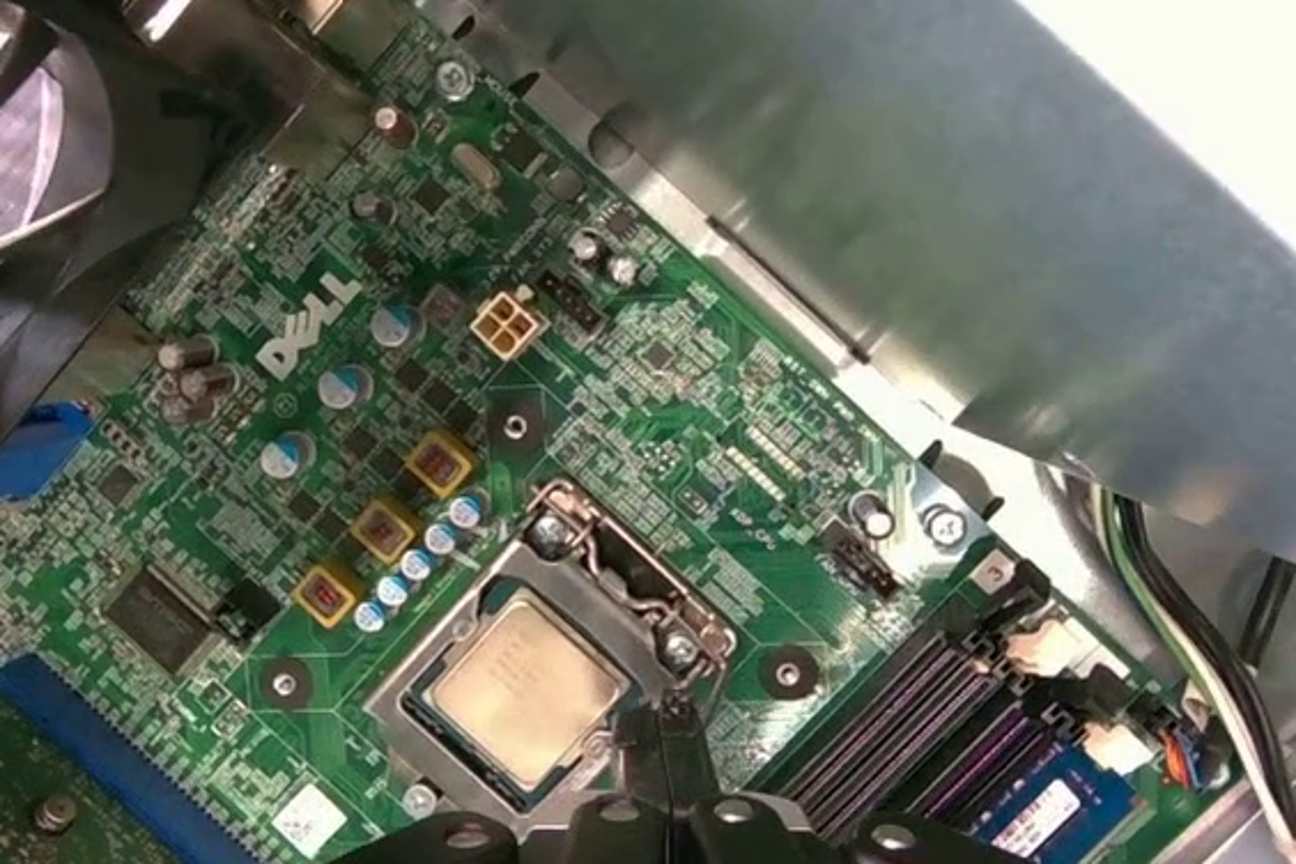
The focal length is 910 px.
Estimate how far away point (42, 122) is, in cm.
13.3
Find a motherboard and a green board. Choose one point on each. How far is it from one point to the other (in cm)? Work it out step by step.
Motherboard: pixel (458, 476), depth: about 18.2 cm
Green board: pixel (683, 414), depth: about 18.5 cm
Difference in the image plane: about 4.7 cm
Depth difference = 18.5 - 18.2 = 0.3 cm
Straight-line distance = sqrt(difference in the image plane^2 + depth difference^2) = sqrt(4.7^2 + 0.3^2) = 4.7 cm
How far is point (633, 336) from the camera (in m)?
0.184
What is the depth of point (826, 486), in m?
0.184
